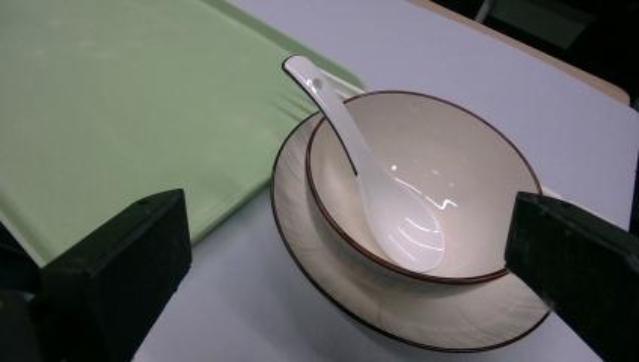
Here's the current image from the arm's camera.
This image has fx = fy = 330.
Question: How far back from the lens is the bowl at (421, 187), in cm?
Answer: roughly 21 centimeters

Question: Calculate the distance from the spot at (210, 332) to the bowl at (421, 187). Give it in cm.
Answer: roughly 15 centimeters

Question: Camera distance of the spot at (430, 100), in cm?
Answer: roughly 19 centimeters

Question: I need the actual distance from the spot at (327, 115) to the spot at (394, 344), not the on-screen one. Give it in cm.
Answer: roughly 13 centimeters

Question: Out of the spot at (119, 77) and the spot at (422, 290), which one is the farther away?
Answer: the spot at (119, 77)

